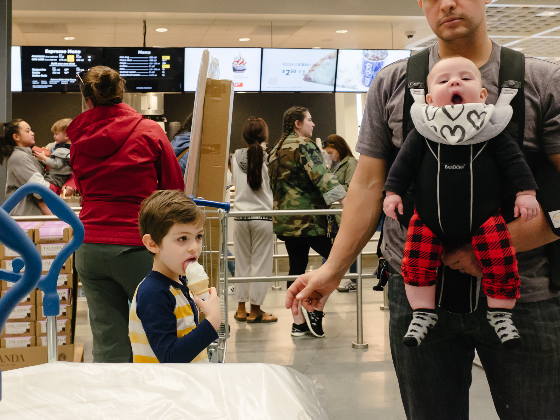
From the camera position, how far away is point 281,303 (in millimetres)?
5559

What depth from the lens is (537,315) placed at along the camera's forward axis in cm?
120

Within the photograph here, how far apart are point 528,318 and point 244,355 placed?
2846 millimetres

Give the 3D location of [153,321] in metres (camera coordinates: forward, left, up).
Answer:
(1.64, 0.40, -0.36)

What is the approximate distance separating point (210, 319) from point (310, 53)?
5.84 m

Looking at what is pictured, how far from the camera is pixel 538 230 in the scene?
114 centimetres

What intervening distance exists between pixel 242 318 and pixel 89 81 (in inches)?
111

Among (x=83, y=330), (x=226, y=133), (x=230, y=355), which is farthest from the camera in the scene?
(x=83, y=330)

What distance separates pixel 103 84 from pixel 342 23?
17.2ft

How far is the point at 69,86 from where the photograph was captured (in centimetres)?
635

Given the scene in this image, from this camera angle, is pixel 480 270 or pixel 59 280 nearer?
pixel 480 270

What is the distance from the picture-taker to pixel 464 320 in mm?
1261

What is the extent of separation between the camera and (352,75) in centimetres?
704

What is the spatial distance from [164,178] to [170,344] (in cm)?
121

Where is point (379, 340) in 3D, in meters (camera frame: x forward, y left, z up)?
(4.16, -0.80, -1.05)

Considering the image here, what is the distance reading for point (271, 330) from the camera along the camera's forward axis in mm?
4453

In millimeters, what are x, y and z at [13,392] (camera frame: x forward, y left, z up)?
(1004, 520, -357)

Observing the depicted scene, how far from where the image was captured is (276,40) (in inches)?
308

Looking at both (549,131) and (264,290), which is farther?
(264,290)

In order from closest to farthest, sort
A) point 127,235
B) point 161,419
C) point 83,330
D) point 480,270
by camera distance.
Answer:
point 161,419 < point 480,270 < point 127,235 < point 83,330

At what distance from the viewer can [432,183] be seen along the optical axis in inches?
46.9

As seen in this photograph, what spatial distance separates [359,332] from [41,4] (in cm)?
519
